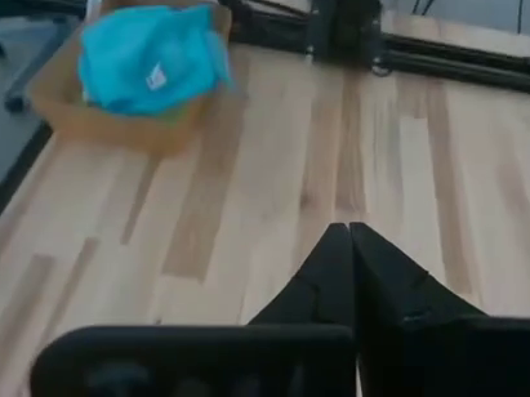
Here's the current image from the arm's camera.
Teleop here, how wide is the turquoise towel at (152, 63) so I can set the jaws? 167 mm
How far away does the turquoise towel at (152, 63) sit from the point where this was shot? 472 mm
